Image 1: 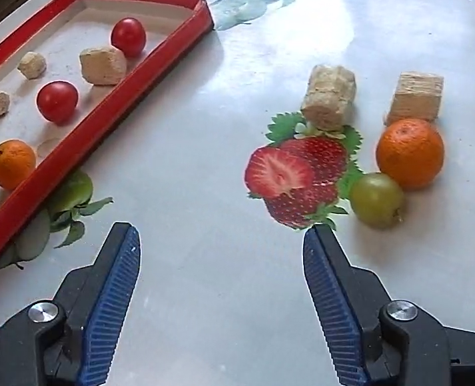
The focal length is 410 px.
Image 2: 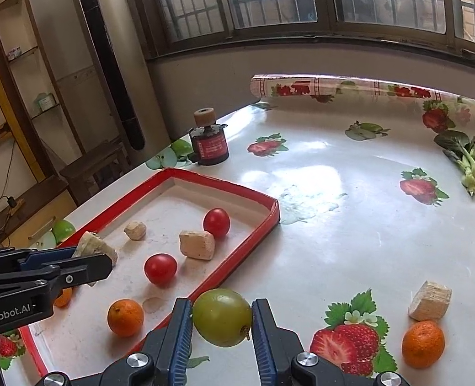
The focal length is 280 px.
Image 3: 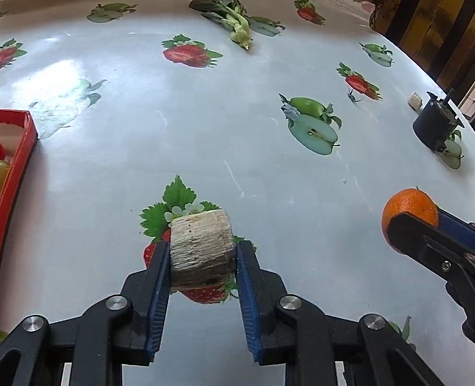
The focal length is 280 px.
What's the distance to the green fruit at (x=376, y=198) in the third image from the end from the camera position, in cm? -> Approx. 18.6 centimetres.
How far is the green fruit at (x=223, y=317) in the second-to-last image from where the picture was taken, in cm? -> Approx. 10.4 centimetres.
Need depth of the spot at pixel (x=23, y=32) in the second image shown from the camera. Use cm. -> Approx. 132.5 centimetres.
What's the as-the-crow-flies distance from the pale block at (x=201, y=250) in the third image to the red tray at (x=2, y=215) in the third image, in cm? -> Approx. 13.9 centimetres.
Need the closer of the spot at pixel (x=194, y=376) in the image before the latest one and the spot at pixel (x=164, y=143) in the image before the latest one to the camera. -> The spot at pixel (x=194, y=376) in the image before the latest one.
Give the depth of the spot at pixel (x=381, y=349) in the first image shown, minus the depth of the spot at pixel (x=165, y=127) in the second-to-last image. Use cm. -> -228.8 centimetres.
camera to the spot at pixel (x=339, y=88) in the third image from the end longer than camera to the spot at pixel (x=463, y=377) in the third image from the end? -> Yes.
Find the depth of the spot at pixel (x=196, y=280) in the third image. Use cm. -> Approx. 11.7 centimetres.
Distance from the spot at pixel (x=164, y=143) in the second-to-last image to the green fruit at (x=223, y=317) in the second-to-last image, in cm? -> Approx. 220.5 centimetres.
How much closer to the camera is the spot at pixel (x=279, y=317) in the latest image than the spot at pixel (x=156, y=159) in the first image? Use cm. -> 17.8 centimetres.
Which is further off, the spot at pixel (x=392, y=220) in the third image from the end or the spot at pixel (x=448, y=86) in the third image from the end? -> The spot at pixel (x=448, y=86) in the third image from the end.
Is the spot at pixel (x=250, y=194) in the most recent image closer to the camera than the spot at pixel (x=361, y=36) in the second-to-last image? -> Yes.
